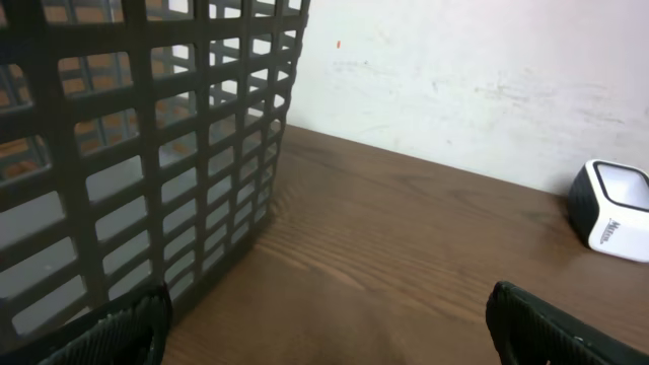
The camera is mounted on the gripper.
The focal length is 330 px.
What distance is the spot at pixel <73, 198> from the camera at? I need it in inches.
approximately 5.0 inches

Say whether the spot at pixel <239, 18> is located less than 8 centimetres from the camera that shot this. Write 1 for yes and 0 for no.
0

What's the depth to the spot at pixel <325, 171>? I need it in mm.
approximately 519 millimetres

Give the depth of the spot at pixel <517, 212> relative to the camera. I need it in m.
approximately 0.494 metres

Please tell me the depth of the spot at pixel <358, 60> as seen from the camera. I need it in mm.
approximately 573 millimetres

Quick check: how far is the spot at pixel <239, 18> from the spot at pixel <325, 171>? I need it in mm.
approximately 350 millimetres

